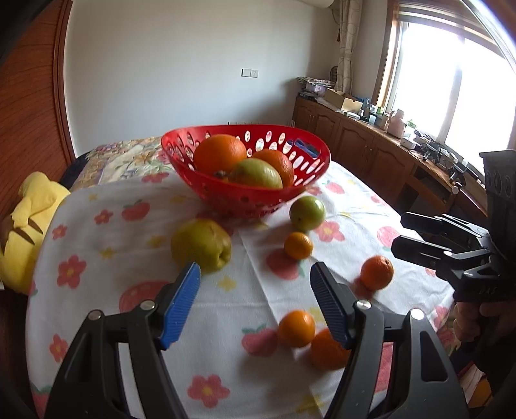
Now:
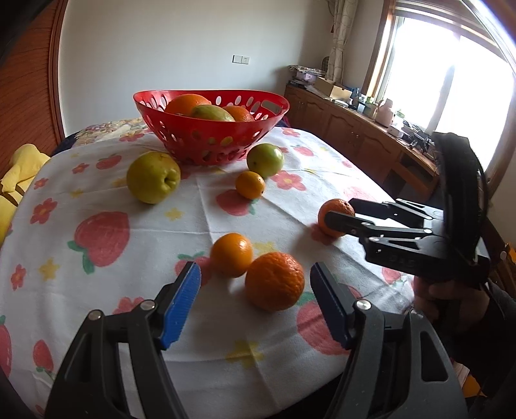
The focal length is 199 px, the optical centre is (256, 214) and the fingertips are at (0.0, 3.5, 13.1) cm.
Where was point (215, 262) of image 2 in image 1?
[284, 338]
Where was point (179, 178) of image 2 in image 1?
[231, 248]
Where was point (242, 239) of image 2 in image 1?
[305, 314]
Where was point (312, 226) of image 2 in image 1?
[355, 281]
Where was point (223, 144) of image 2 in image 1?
[269, 204]
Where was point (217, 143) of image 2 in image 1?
[264, 204]
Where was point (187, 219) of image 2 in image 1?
[242, 288]
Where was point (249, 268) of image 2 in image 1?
[313, 340]
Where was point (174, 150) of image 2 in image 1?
[213, 205]
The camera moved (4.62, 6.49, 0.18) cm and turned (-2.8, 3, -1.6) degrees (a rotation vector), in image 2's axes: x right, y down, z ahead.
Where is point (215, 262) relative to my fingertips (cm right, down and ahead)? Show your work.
In image 1: (284, 338)
Lens distortion: too large to triangulate
Estimated depth: about 15.2 cm
Right of the camera: about -3.2 cm
Down from the camera: about 3.8 cm
From the fingertips = (right, down, depth) - fingertips = (-3.2, 3.8, 15.2) - (0.0, 3.5, 13.1) = (-3.2, 0.3, 2.1) cm
Would closing now pinch that exact spot? no
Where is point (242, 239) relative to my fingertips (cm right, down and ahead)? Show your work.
In image 1: (305, 314)
Lens distortion: too large to triangulate
Estimated depth: about 16.1 cm
Right of the camera = (x - centre x) * depth / focal length = (242 - 256) * 16.1 / 199 = -1.1 cm
Down from the camera = (y - centre y) * depth / focal length = (239 - 214) * 16.1 / 199 = 2.0 cm
From the fingertips = (right, down, depth) - fingertips = (-1.1, 2.0, 16.1) - (0.0, 3.5, 13.1) = (-1.1, -1.5, 3.0) cm
Would closing now pinch that exact spot? no
